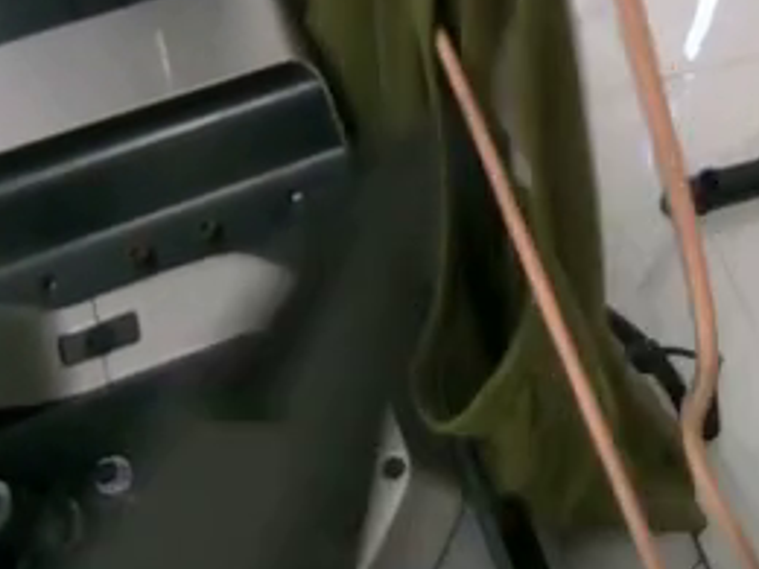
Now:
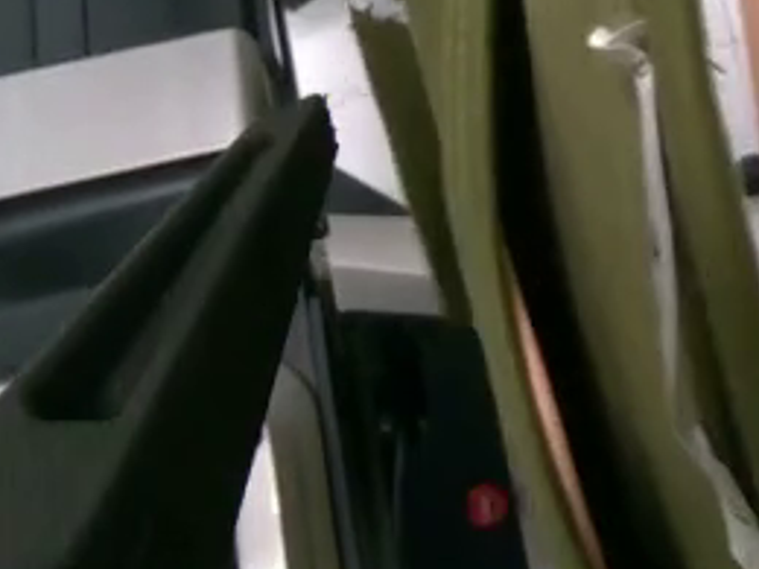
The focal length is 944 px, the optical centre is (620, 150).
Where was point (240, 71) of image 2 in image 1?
[272, 2]
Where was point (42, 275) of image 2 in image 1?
[97, 212]
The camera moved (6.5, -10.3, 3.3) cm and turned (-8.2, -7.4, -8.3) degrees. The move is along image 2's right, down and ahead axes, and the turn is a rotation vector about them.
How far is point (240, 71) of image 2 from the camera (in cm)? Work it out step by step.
In image 1: (272, 2)
Lens distortion: small
With the camera's turn undone = (272, 2) rotated by (8.2, 7.4, 8.3) degrees = (429, -173)
Shift in y = -173 - 71 = -244 px
Pixels from centre = -173 - 150 = -323 px
Depth = (focal length * move down - pixels from centre * move ahead) / shift = (944 * (-10.3) - (-323) * 3.3) / (-244) = (-9723.2 - (-1065.9)) / (-244) = -8657.3 / (-244) = 35.5 cm
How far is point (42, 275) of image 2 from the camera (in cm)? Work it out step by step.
In image 1: (97, 212)
Lens distortion: too large to triangulate
Depth ~ 34.9 cm
